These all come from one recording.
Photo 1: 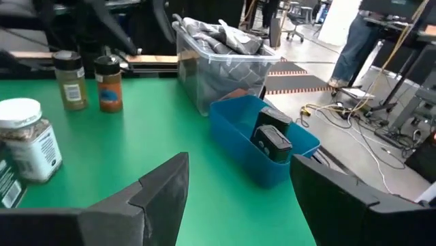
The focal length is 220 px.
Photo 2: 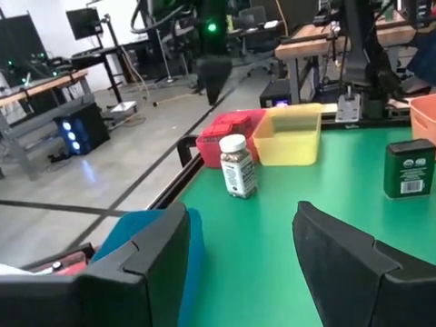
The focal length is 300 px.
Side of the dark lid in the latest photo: right.
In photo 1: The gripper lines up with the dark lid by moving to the left.
